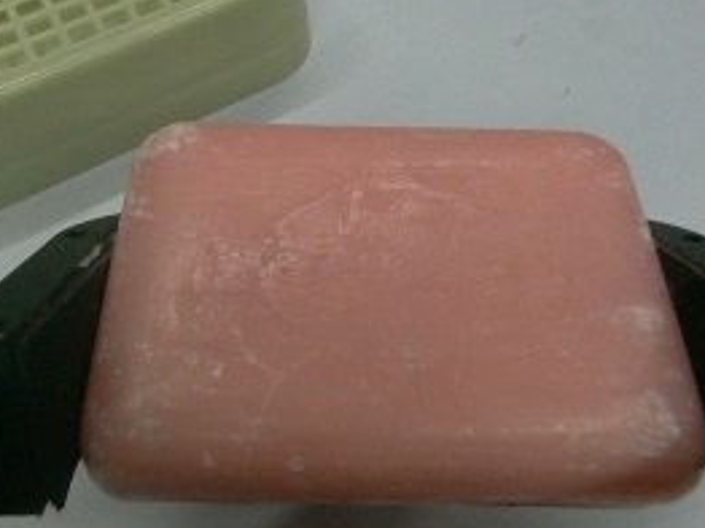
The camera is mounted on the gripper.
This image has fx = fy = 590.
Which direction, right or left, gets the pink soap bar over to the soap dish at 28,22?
Left.
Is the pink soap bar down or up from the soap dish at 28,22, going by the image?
Down.
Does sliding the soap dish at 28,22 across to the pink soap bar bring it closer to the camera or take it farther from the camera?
Closer.
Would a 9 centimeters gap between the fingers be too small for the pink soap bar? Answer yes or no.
No.
